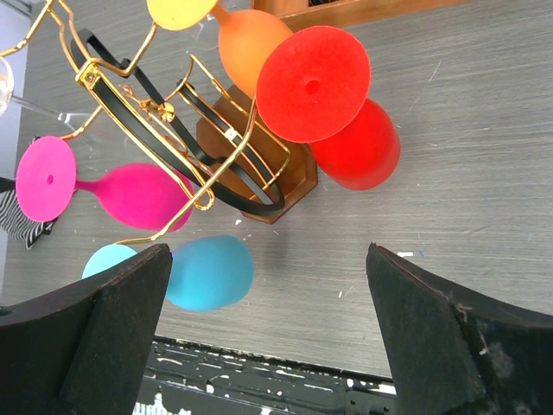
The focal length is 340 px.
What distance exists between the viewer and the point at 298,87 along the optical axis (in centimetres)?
21.6

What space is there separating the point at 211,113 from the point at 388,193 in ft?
0.89

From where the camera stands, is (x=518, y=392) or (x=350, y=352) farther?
(x=350, y=352)

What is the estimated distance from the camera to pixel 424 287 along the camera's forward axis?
3.71 inches

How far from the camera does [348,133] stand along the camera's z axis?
0.883 ft

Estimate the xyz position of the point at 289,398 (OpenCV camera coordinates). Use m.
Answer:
(0.024, 0.257, 0.464)

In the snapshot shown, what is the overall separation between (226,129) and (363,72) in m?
0.33

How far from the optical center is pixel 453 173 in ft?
1.35

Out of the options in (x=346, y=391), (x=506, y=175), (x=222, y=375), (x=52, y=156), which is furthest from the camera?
(x=222, y=375)

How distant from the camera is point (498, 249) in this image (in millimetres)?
385

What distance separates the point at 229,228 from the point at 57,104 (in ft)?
1.69

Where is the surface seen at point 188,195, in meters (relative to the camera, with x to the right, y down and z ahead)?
(-0.062, -0.012, 0.255)

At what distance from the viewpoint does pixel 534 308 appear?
1.203ft

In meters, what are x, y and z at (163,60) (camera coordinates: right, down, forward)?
(-0.197, -0.275, 0.616)

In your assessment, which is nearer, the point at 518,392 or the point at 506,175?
the point at 518,392

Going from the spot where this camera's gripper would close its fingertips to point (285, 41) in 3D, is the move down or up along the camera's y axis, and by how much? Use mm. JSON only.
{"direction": "up", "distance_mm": 128}

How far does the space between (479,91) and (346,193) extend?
0.656 feet

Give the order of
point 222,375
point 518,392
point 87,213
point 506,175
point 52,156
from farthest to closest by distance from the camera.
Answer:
point 87,213 → point 222,375 → point 506,175 → point 52,156 → point 518,392

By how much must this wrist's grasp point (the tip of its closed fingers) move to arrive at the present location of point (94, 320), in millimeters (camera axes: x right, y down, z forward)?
(-44, 10, -63)

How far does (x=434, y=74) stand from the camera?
43.0 centimetres

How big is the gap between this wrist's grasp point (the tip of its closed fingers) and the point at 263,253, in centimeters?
35.5

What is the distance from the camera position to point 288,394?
46.5cm

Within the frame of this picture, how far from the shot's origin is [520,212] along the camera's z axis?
0.38 meters

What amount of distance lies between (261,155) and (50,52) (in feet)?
2.00

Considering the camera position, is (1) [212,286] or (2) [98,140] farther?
(2) [98,140]

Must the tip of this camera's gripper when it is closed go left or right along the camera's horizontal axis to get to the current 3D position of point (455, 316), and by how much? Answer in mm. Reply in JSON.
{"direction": "right", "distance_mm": 45}

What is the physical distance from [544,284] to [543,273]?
1.2 centimetres
